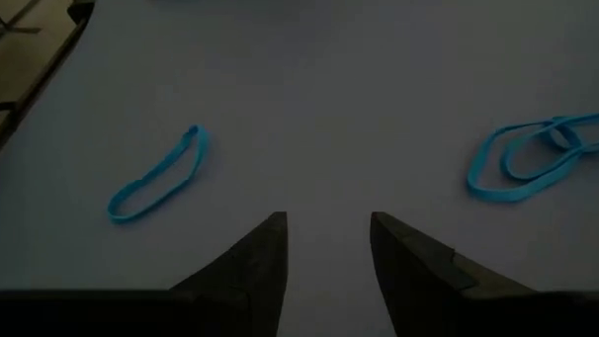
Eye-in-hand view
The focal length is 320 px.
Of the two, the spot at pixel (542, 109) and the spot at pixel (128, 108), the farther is the spot at pixel (128, 108).
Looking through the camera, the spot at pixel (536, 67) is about 23 cm away.
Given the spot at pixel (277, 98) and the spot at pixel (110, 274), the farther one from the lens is the spot at pixel (277, 98).
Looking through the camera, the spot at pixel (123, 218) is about 19 cm away.
